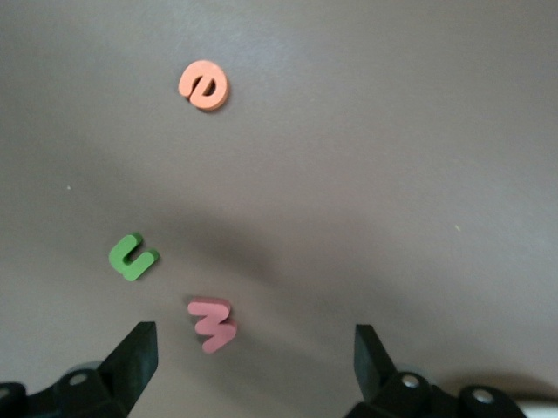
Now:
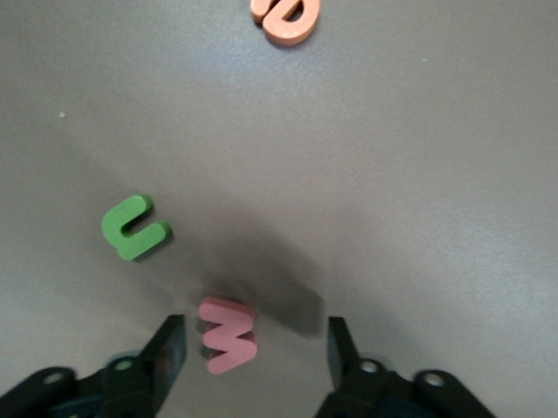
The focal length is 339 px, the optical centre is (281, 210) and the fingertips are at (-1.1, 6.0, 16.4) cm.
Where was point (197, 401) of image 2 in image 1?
[201, 376]
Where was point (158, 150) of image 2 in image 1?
[138, 199]
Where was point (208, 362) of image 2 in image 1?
[203, 345]
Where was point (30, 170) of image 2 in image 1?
[54, 229]
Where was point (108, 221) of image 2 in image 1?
[113, 255]
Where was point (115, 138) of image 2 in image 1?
[107, 196]
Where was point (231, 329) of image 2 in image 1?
[214, 318]
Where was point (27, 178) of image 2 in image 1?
[53, 235]
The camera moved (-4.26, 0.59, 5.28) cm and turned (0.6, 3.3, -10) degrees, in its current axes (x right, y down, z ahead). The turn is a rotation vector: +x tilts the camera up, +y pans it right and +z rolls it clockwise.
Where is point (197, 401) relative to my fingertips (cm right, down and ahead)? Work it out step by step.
Same point in image 1: (201, 376)
Lens distortion: small
Without the rotation = (201, 376) rotated by (-0.6, -3.3, 10) degrees = (151, 365)
Parallax in x = 151 - 197 = -46 px
Pixels from centre = 151 - 281 = -130 px
Depth = (focal length · move right - pixels from centre · move ahead) / parallax = (339 · (-4.26) - (-130) · 5.28) / (-46) = (-1444.14 - (-686.4)) / (-46) = -757.74 / (-46) = 16.5 cm
Right of the camera ≈ -4.1 cm
Down from the camera ≈ 9.5 cm
From the fingertips = (right, down, depth) - fingertips = (-4.1, 9.5, 16.5) - (-1.1, 6.0, 16.4) = (-3.0, 3.5, 0.1) cm
Would closing now pinch that exact spot? no
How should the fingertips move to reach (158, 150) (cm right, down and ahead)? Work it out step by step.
Same point in image 1: (138, 199)
Lens distortion: small
Without the rotation = (138, 199) rotated by (-0.6, -3.3, 10) degrees = (119, 175)
Parallax in x = 119 - 158 = -39 px
Pixels from centre = 119 - 281 = -162 px
Depth = (focal length · move right - pixels from centre · move ahead) / parallax = (339 · (-4.26) - (-162) · 5.28) / (-39) = (-1444.14 - (-855.36)) / (-39) = -588.78 / (-39) = 15.1 cm
Right of the camera = (x - centre x) · depth / focal length = (158 - 281) · 15.1 / 339 = -5.5 cm
Down from the camera = (y - centre y) · depth / focal length = (150 - 210) · 15.1 / 339 = -2.7 cm
From the fingertips = (right, down, depth) - fingertips = (-5.5, -2.7, 15.1) - (-1.1, 6.0, 16.4) = (-4.4, -8.7, -1.3) cm
Would closing now pinch that exact spot? no
